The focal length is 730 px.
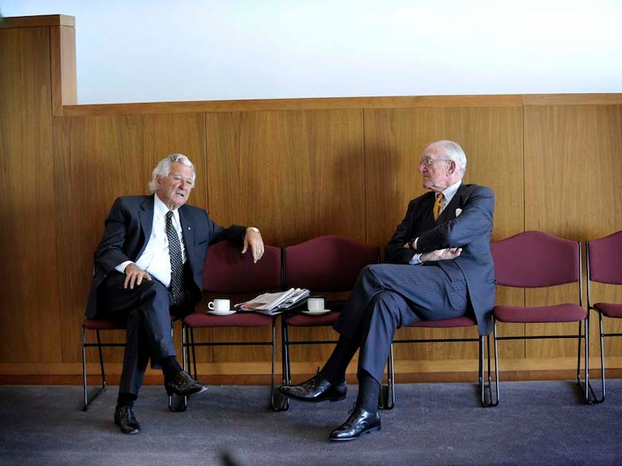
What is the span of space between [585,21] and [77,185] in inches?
155

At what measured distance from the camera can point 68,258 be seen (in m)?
5.17

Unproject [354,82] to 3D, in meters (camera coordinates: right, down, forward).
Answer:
(0.34, -1.16, 5.67)

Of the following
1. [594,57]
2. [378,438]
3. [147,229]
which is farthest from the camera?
[594,57]

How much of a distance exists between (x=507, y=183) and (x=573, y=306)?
1.06 meters

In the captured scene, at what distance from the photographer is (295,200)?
5090mm

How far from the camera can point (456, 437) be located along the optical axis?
3.60m

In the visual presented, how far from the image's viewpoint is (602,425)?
12.1ft

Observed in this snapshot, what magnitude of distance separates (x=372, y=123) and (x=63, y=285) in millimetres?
2446

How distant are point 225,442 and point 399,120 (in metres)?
2.51

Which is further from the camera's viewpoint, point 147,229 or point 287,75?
point 287,75

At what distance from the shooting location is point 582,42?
18.2 ft

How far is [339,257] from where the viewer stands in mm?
4765

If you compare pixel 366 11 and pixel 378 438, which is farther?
pixel 366 11

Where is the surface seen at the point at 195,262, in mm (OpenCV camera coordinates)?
(-724, 182, 4585)

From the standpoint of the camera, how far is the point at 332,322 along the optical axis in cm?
420

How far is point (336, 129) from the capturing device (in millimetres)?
5046

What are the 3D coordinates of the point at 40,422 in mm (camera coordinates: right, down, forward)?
(-1482, 1041, 4033)

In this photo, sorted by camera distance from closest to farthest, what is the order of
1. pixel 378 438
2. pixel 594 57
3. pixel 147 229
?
1. pixel 378 438
2. pixel 147 229
3. pixel 594 57

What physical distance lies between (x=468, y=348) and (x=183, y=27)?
328cm

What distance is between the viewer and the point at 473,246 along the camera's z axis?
425cm

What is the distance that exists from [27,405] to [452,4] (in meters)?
4.13

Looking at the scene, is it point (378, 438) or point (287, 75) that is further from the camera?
point (287, 75)
